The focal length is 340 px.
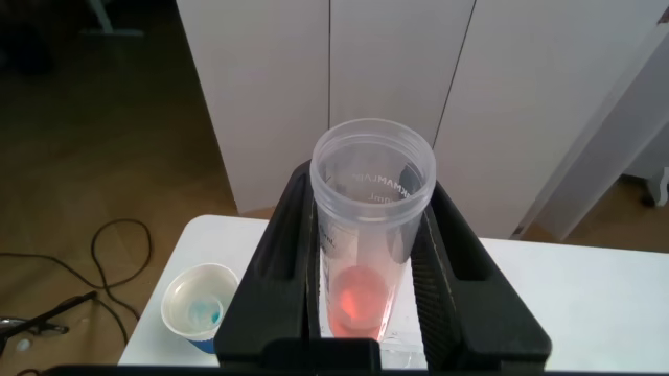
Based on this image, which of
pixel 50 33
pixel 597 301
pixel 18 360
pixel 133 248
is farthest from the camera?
pixel 50 33

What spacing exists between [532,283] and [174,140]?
1.858 metres

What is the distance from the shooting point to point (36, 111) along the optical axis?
2.079 m

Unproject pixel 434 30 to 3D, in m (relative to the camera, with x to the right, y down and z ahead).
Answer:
(0.304, -0.447, 0.962)

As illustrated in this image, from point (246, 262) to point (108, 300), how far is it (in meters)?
1.072

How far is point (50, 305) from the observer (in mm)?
1229

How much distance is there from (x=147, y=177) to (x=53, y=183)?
462 mm

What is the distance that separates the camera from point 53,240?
142.0 cm

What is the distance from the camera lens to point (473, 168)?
118.5cm

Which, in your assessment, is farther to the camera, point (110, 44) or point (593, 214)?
point (110, 44)

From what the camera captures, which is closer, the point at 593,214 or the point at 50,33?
the point at 593,214

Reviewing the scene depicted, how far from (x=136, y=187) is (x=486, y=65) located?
1574 millimetres

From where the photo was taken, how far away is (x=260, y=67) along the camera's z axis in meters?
1.022

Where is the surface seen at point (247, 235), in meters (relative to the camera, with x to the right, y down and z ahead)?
(-0.119, 0.072, 0.498)

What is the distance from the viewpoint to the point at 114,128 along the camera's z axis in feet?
6.402

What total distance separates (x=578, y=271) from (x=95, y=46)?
10.940ft

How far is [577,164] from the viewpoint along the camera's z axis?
3.722 feet

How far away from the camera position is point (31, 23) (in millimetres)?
2420

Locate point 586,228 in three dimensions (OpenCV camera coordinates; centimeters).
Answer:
(105.3, 16.9, 136.1)

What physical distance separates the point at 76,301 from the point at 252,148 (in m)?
0.822

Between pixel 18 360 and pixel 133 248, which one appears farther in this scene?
pixel 133 248

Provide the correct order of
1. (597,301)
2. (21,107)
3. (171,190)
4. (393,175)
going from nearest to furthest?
1. (393,175)
2. (597,301)
3. (171,190)
4. (21,107)

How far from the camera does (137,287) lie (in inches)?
49.93
